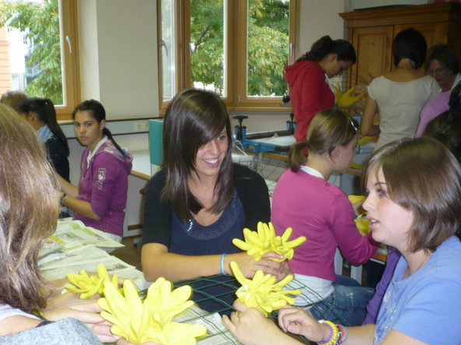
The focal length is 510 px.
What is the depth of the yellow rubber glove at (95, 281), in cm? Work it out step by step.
Opposite edges: (65, 291), (116, 275)
Actual size ≈ 12.5 cm
Apparent size = √((116 - 65)² + (291 - 275)²) = 53 px
Depth = focal length × actual size / apparent size = 510 × 12.5 / 53 = 120.3 cm
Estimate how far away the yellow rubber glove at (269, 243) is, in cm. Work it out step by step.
Opposite edges: (232, 240), (306, 239)
Actual size ≈ 18.6 cm
Apparent size = √((306 - 232)² + (240 - 239)²) = 74 px
Depth = focal length × actual size / apparent size = 510 × 18.6 / 74 = 128.2 cm
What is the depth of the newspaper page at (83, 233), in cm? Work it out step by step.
Opposite edges: (58, 220), (122, 247)
Actual size ≈ 30.1 cm
Apparent size = √((122 - 58)² + (247 - 220)²) = 69 px
Depth = focal length × actual size / apparent size = 510 × 30.1 / 69 = 222.5 cm
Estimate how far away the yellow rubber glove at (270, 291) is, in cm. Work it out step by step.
Opposite edges: (234, 276), (301, 291)
Actual size ≈ 14.4 cm
Apparent size = √((301 - 234)² + (291 - 276)²) = 69 px
Depth = focal length × actual size / apparent size = 510 × 14.4 / 69 = 106.4 cm
